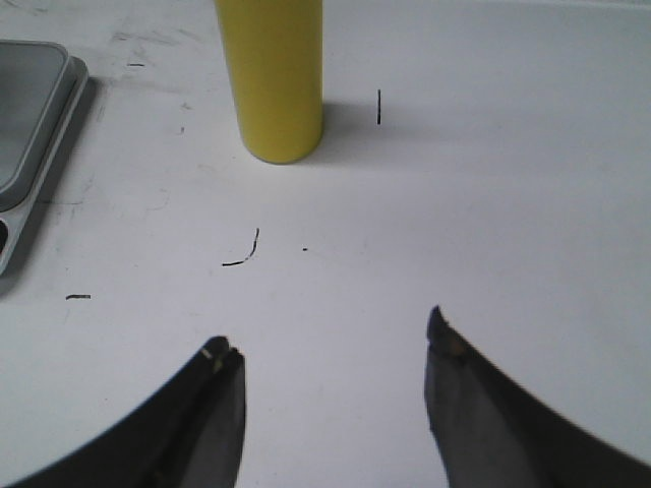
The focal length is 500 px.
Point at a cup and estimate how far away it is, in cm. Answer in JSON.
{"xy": [272, 38], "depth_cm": 27.8}
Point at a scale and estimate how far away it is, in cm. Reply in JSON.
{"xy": [44, 80], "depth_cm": 36.8}
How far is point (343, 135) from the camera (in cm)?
39.4
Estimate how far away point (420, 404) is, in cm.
29.1
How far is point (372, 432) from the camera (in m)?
0.28
